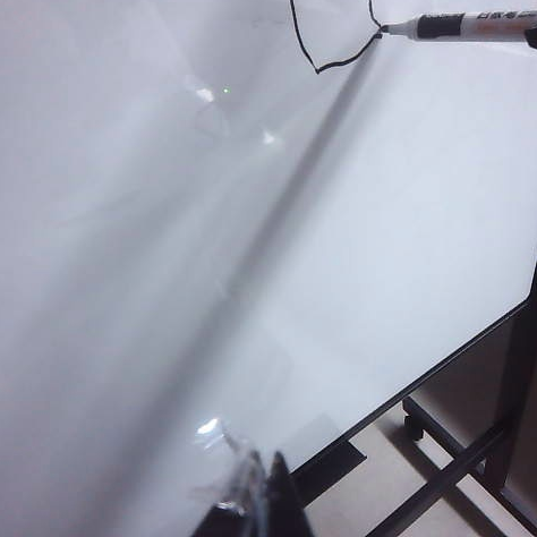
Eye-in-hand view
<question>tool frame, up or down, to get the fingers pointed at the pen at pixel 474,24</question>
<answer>up</answer>
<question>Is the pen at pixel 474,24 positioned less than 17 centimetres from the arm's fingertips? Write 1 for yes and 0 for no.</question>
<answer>0</answer>
